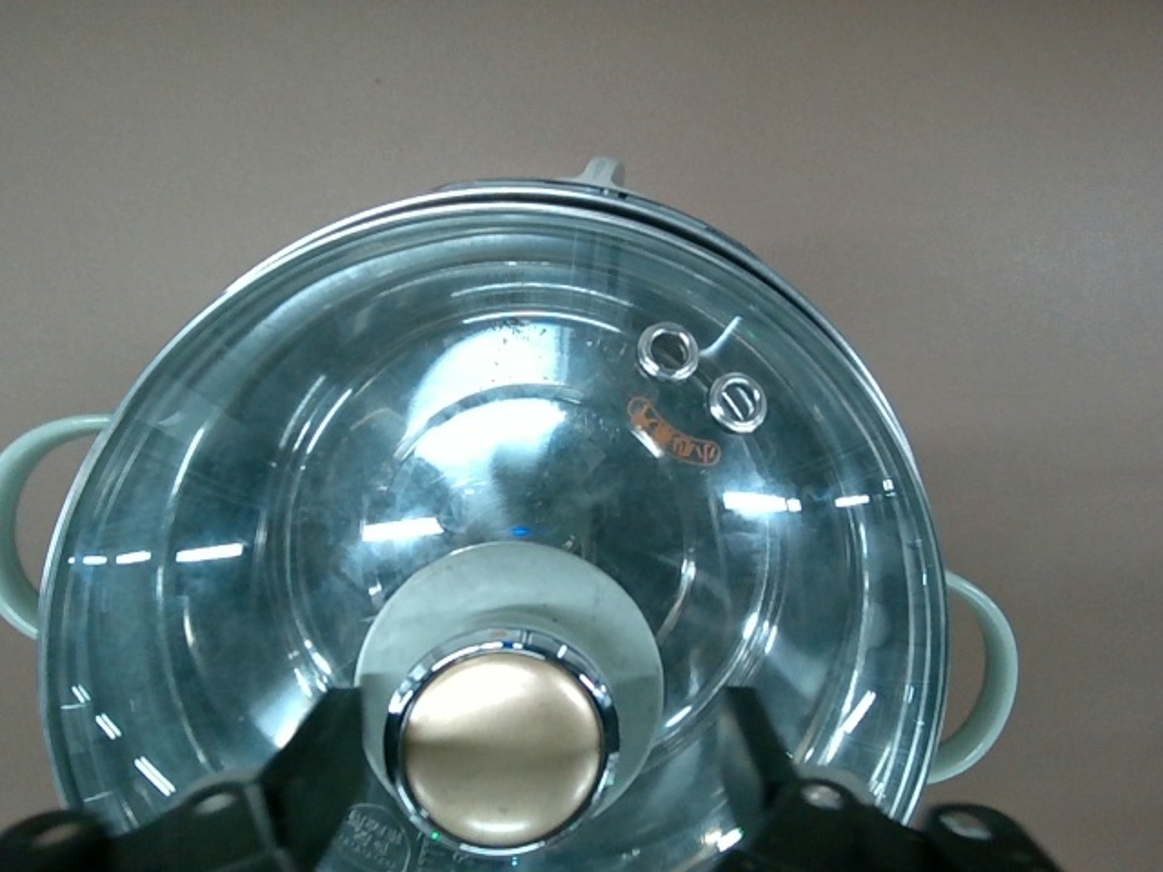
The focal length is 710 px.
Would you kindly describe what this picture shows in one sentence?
A pot with pale green side handles and a clear glass lid with a gold-coloured knob sits on a plain brownish surface, with dark gripper fingers on either side of the knob.
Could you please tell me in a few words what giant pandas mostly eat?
Mostly bamboo
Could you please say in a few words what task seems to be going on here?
Grasping a pot lid's knob, perhaps to lift it
In the real world, how wide is the beige knob seen at (506, 751)?
1.5 inches
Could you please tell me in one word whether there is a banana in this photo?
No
Straight-line distance, the beige knob seen at (506, 751) to the lid seen at (546, 456)?
3.2 inches
